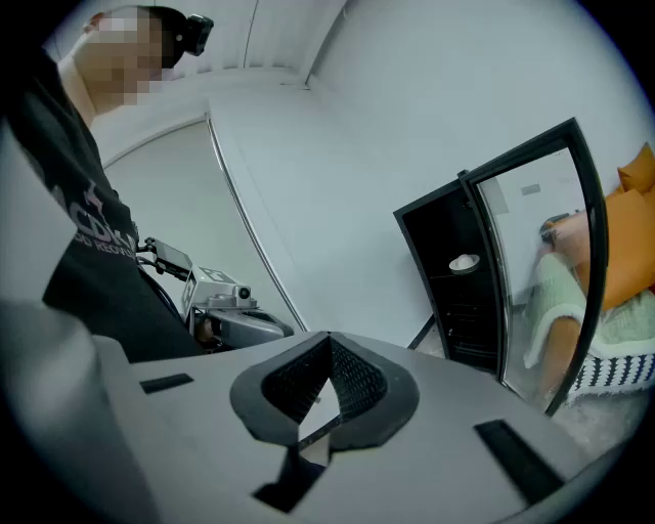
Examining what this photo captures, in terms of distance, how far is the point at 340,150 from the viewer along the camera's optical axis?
1.025 metres

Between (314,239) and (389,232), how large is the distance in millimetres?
574

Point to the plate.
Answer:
(464, 263)

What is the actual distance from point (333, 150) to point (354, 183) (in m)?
0.302

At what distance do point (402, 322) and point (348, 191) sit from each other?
1.032 metres

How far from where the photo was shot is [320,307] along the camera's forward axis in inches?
34.26

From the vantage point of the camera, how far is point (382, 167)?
1133mm

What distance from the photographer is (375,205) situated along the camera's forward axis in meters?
1.074

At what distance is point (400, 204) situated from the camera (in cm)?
114.7

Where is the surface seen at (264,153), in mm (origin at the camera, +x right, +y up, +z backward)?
(-407, 685, -830)

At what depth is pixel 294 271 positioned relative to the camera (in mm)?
841

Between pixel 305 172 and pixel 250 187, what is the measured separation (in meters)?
0.357

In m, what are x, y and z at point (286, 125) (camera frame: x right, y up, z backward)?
(-0.308, 0.984, -0.895)

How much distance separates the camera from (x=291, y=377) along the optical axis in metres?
0.071

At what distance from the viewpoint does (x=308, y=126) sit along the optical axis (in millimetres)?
955
